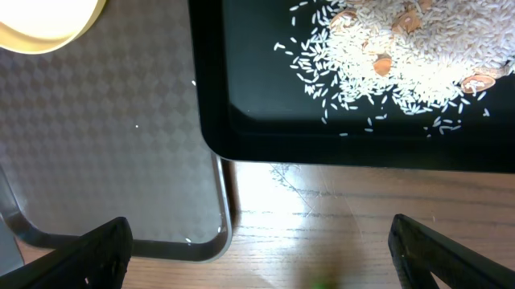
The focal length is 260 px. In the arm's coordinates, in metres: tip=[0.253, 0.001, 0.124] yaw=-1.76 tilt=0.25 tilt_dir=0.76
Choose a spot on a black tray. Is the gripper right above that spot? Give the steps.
Black tray: at (263, 127)
Going straight down, the gripper lands at: (287, 143)
Offset right in the image ≈ -0.021 m
Offset up in the image ≈ 0.010 m
Image right, in the arm's axes = (cos(yaw), sin(yaw)) = (cos(-1.76), sin(-1.76)) = (-0.188, -0.982)
Image up, in the arm's axes = (-sin(yaw), cos(yaw)) = (0.982, -0.188)
Move = offset right × image right + offset up × image up = -0.021 × (-0.188, -0.982) + 0.010 × (0.982, -0.188) = (0.014, 0.019) m
Target = tip + move = (0.253, 0.001) + (0.014, 0.019) = (0.267, 0.020) m
Distance to move = √(0.014² + 0.019²) = 0.024 m
Lined up (within 0.02 m)? 0.024 ≥ 0.02, so no
